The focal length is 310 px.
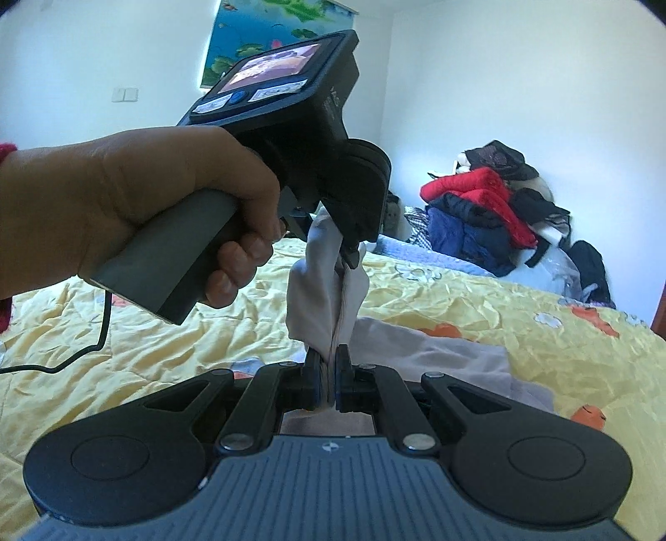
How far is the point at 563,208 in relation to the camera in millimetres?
1484

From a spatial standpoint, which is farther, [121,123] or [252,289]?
[121,123]

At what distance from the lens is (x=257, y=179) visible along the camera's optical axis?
13.4 cm

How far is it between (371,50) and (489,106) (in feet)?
4.245

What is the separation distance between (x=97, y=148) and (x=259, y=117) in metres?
0.077

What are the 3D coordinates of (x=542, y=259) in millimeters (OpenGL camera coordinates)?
(1126, 98, -1351)

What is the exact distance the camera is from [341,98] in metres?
0.159

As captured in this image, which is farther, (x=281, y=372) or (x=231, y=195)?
(x=231, y=195)

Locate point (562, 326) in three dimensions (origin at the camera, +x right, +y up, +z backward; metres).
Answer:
(0.417, -0.086, -0.434)

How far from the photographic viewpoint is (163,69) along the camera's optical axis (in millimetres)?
1492

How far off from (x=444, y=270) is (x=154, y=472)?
0.703m

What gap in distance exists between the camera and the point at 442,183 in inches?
63.44

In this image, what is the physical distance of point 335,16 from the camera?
201.4 centimetres

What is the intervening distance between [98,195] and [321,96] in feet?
0.361

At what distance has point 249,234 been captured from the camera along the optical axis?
15.6 centimetres

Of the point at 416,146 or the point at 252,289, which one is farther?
the point at 416,146

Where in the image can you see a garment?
[321, 300]

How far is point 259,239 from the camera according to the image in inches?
6.18
